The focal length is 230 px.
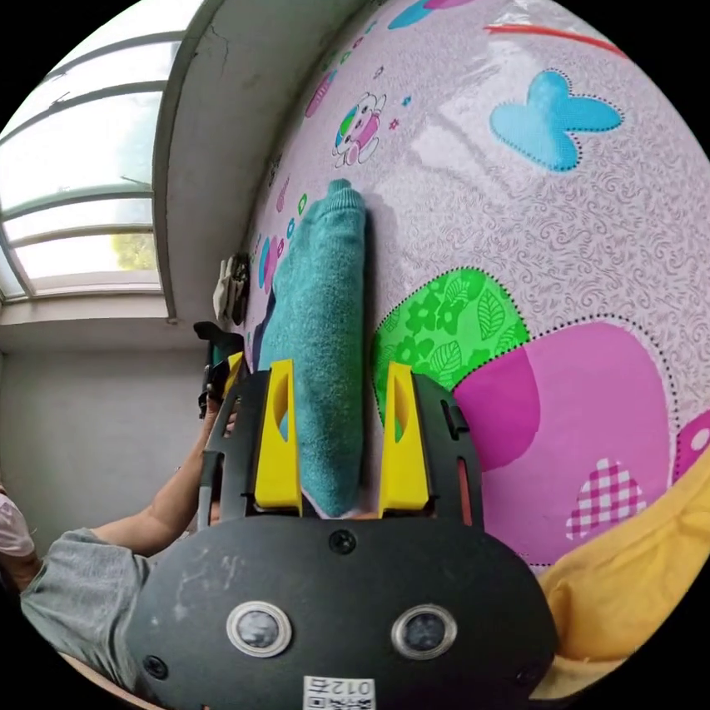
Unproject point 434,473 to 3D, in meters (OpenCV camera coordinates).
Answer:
(0.026, 0.038, 0.067)

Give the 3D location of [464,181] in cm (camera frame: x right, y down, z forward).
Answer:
(8.0, -12.4, 13.1)

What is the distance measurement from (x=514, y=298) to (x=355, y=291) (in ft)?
0.42

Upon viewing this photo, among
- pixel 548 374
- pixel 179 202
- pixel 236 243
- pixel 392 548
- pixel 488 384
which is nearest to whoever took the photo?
pixel 392 548

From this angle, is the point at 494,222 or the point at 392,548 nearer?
the point at 392,548

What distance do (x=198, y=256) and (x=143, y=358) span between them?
139.5 cm

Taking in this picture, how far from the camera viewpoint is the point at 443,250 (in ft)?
0.51

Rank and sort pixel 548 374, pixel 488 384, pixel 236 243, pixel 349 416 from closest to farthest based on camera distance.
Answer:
1. pixel 548 374
2. pixel 488 384
3. pixel 349 416
4. pixel 236 243

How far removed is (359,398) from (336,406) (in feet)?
0.08

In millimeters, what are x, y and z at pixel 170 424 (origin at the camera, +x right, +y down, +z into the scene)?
(-1660, 615, 1639)

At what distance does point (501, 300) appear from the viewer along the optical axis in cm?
12.1

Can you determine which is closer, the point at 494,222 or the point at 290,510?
the point at 290,510

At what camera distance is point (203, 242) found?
1002 millimetres

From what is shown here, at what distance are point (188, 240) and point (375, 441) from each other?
4.383 ft

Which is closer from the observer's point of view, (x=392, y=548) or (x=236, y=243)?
(x=392, y=548)

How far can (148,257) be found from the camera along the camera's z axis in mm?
1160

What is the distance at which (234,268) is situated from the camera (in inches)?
34.21

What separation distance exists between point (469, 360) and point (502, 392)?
0.096 feet

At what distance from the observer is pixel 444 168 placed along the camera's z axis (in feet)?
0.47

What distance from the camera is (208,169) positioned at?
2.181 feet

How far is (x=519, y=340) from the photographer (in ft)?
0.37

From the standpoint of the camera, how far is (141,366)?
1627mm

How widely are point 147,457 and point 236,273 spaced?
6.146 feet
